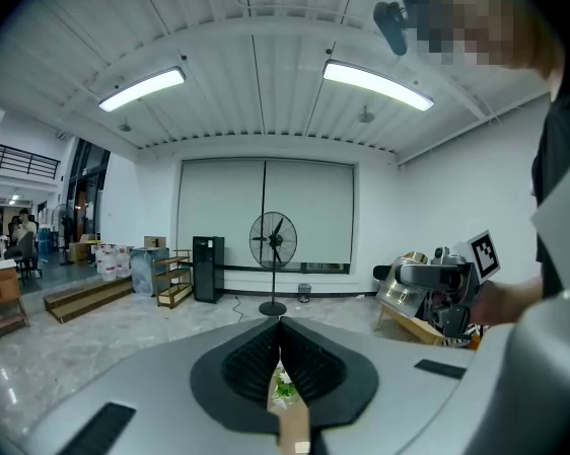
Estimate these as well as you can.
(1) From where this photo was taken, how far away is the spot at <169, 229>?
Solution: roughly 2.51 m
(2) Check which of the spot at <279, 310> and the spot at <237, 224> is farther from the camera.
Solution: the spot at <237, 224>
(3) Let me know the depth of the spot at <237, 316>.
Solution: roughly 1.81 m
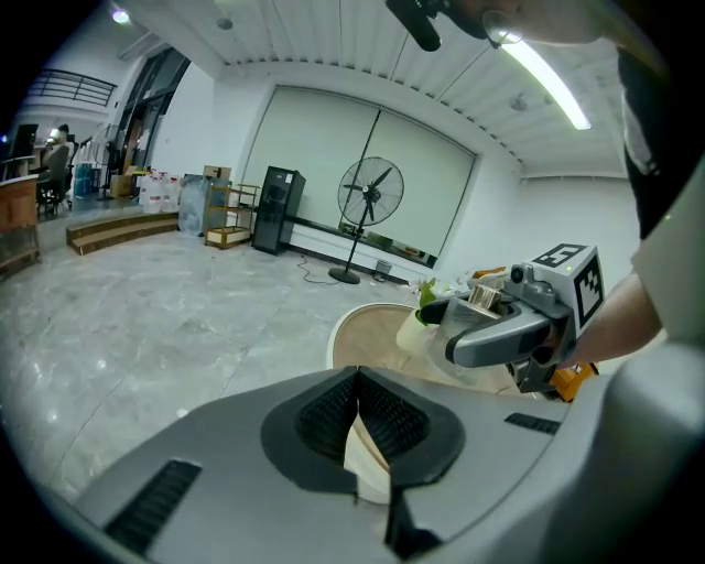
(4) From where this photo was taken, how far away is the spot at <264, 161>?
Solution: roughly 2.05 m
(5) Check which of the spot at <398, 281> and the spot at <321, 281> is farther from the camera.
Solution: the spot at <398, 281>
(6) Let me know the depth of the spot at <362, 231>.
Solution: roughly 2.60 m
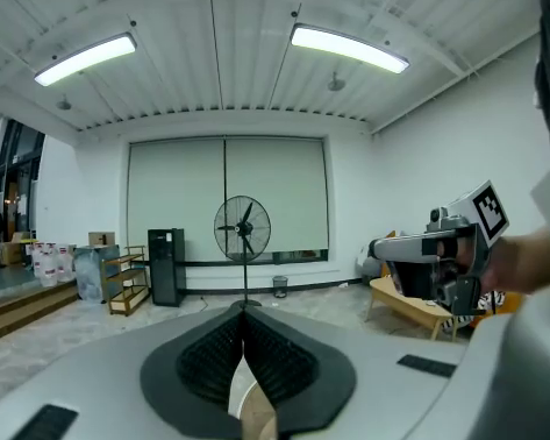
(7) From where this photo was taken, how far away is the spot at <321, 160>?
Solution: roughly 3.09 m
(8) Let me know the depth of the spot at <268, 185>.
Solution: roughly 2.87 m
